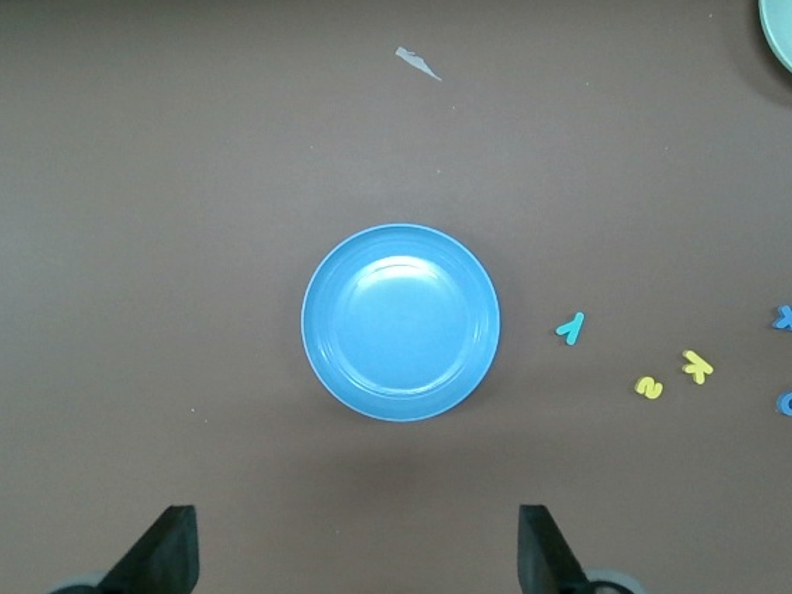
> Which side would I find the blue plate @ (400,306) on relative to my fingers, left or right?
right
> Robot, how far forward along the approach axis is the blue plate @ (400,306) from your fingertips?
0.398 metres
